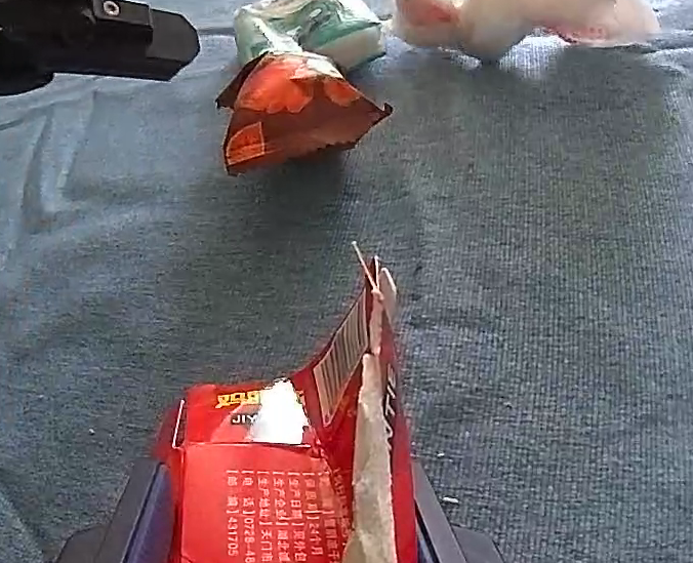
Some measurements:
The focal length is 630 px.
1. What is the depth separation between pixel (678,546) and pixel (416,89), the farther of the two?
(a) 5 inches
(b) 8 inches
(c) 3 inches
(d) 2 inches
a
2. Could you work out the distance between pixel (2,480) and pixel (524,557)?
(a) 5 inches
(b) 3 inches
a
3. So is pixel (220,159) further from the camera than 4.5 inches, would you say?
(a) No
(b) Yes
b
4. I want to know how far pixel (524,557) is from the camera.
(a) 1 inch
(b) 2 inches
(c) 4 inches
c
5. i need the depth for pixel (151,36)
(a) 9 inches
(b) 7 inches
b
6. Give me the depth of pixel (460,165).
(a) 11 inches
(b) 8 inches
b
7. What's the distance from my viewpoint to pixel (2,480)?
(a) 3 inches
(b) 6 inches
b
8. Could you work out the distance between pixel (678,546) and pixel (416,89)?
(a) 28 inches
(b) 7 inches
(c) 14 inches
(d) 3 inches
b
